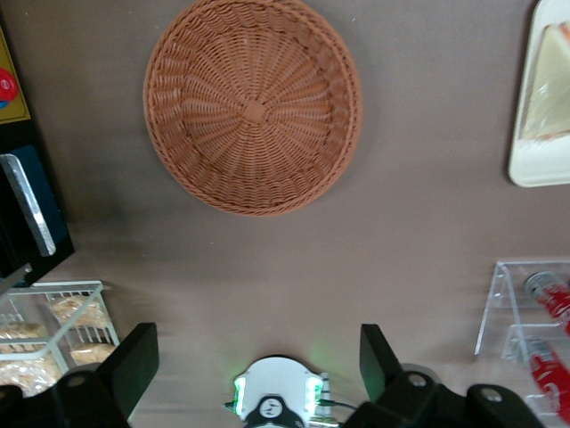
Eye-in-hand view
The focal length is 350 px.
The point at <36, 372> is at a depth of 62.6 cm.
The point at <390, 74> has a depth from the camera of 48.0 cm.
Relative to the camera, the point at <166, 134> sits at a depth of 49.8 cm.
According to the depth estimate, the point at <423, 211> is 56.7 cm from the camera.
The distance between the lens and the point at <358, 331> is 68.7 cm.
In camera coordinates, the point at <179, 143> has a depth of 51.5 cm.
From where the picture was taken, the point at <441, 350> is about 69.5 cm away.
